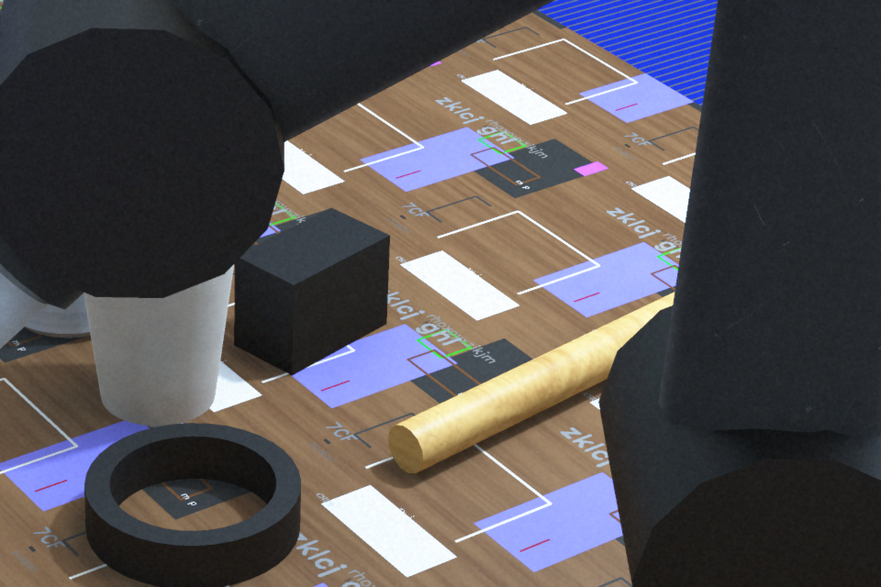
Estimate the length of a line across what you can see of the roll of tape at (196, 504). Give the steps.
Actual span ≈ 9.7 cm
Endpoints: (85, 504), (300, 504)
Span in the image = 300 - 85 = 215 px
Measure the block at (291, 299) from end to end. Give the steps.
Actual span ≈ 9.0 cm
Endpoints: (234, 331), (389, 247)
Span in the image = √((389 - 234)² + (331 - 247)²) = 176 px
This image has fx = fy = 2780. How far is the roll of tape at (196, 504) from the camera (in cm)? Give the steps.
Depth = focal length · actual span / span in the image = 2780 · 9.7 / 215 = 125.4 cm
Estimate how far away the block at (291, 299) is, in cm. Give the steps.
Depth = focal length · actual span / span in the image = 2780 · 9.0 / 176 = 142.2 cm
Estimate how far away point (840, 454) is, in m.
0.930
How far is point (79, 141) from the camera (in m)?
0.920
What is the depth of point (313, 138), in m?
1.618
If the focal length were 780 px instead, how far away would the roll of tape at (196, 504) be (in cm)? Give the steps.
Depth = focal length · actual span / span in the image = 780 · 9.7 / 215 = 35.2 cm
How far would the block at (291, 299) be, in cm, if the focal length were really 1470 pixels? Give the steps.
Depth = focal length · actual span / span in the image = 1470 · 9.0 / 176 = 75.2 cm
